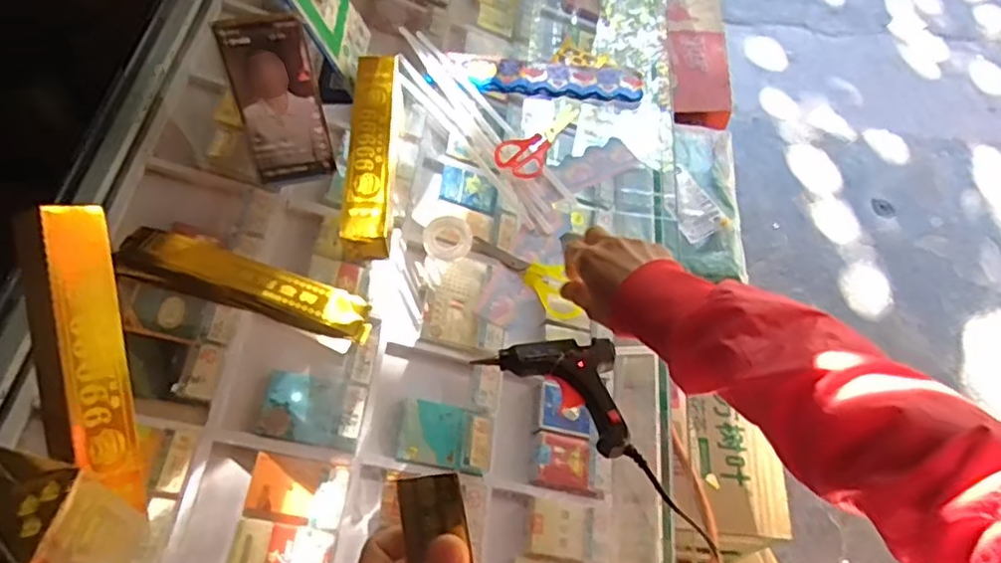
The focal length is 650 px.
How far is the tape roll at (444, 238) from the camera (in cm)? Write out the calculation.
Edges: (422, 236), (474, 236)
Real size across the view ~ 5.1 cm
Apparent size = 474 - 422 = 52 px
Depth = focal length * real size / apparent size = 650 * 5.1 / 52 = 63.7 cm
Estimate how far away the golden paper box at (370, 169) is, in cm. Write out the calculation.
Edges: (379, 56), (363, 260)
Real size across the view ~ 20.6 cm
Apparent size = sqrt((379 - 363)**2 + (260 - 56)**2) = 205 px
Depth = focal length * real size / apparent size = 650 * 20.6 / 205 = 65.3 cm
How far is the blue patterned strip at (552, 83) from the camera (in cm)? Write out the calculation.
Edges: (468, 75), (642, 87)
Real size across the view ~ 20.1 cm
Apparent size = sqrt((642 - 468)**2 + (87 - 75)**2) = 174 px
Depth = focal length * real size / apparent size = 650 * 20.1 / 174 = 75.1 cm
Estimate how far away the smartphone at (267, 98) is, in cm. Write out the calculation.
Edges: (253, 16), (296, 180)
Real size across the view ~ 16.0 cm
Apparent size = sqrt((296 - 253)**2 + (180 - 16)**2) = 170 px
Depth = focal length * real size / apparent size = 650 * 16.0 / 170 = 61.2 cm
